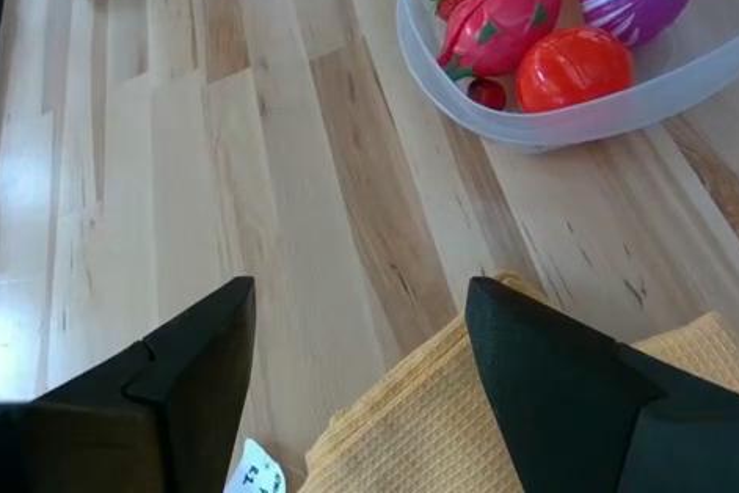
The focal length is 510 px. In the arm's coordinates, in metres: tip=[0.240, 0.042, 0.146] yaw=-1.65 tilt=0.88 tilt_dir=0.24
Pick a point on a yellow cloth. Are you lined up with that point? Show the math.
Yellow cloth: pixel (441, 423)
Spot straight below the gripper: (454, 386)
Error right in the image ≈ -0.008 m
Error up in the image ≈ -0.014 m
Image right, in the arm's axes = (cos(yaw), sin(yaw)) = (cos(-1.65), sin(-1.65)) = (-0.079, -0.997)
Image up, in the arm's axes = (-sin(yaw), cos(yaw)) = (0.997, -0.079)
Move = error right × image right + error up × image up = -0.008 × (-0.079, -0.997) + (-0.014) × (0.997, -0.079) = (-0.013, 0.009) m
New position = tip + move = (0.240, 0.042) + (-0.013, 0.009) = (0.227, 0.051) m
Distance to move = √((-0.013)² + 0.009²) = 0.016 m
Lined up (within 0.02 m)? 0.016 < 0.02, so yes
